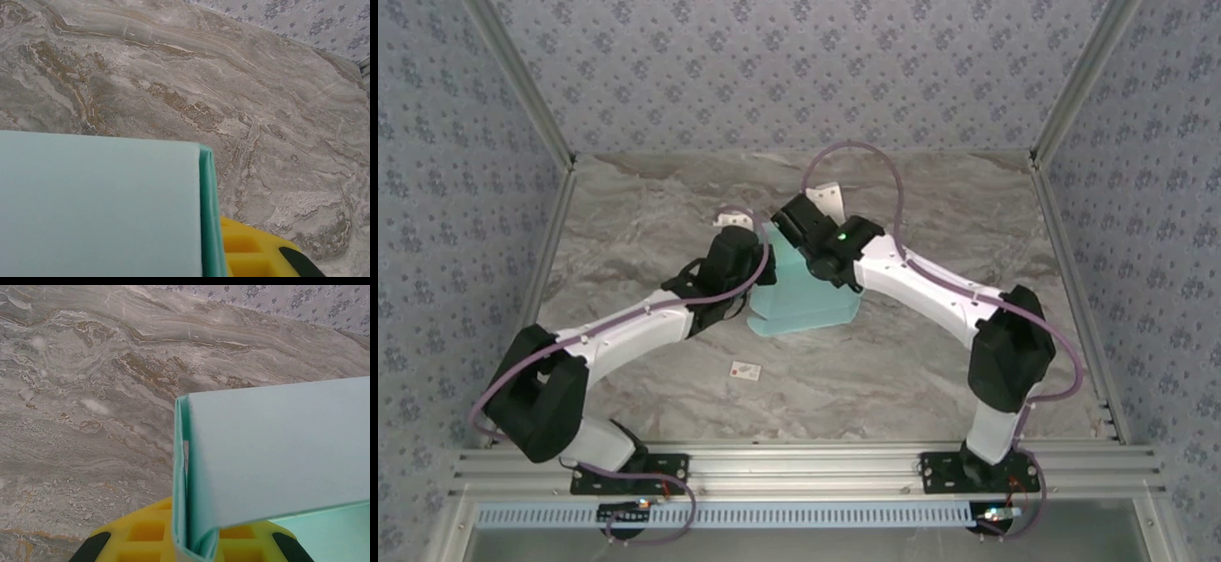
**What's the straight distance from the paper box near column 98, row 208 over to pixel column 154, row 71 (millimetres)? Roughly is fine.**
301

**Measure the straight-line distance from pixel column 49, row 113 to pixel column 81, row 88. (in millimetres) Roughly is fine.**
50

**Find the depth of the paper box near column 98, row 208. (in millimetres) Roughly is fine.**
64

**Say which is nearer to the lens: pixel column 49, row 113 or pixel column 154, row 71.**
pixel column 49, row 113

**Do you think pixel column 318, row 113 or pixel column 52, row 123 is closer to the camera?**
pixel column 52, row 123

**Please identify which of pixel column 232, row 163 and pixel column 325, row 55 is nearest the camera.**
pixel column 232, row 163

